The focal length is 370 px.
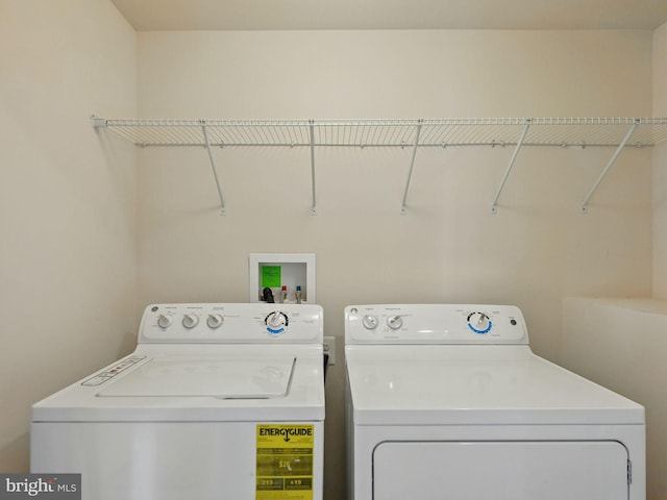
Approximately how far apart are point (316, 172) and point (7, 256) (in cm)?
121

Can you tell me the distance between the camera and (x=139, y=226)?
1841 mm

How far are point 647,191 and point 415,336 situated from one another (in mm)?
1400

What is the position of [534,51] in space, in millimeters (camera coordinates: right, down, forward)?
(986, -976, 1829)

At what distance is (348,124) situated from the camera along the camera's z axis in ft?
5.40

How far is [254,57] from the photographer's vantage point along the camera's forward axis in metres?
1.83

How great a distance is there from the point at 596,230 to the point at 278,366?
1660mm

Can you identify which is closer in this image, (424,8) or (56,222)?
(56,222)

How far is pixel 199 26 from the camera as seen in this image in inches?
70.7

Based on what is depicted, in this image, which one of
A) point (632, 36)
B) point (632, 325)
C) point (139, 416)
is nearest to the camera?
point (139, 416)

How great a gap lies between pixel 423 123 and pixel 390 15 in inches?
23.5

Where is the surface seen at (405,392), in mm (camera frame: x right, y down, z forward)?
(210, 412, 1079)

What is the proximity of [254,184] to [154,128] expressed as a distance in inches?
21.9

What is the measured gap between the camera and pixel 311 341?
5.01 ft

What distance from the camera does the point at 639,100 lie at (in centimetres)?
182

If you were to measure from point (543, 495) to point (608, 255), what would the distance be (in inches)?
52.9

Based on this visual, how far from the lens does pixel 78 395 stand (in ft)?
3.31

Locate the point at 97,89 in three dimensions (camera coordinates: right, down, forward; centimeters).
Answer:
(-96, -66, 152)

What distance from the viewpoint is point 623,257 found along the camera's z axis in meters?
1.83

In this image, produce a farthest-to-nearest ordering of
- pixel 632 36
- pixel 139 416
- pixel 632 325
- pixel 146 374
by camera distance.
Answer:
pixel 632 36, pixel 632 325, pixel 146 374, pixel 139 416

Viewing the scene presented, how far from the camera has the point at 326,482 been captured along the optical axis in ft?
5.83

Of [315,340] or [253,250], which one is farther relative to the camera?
[253,250]

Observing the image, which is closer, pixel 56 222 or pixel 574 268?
pixel 56 222
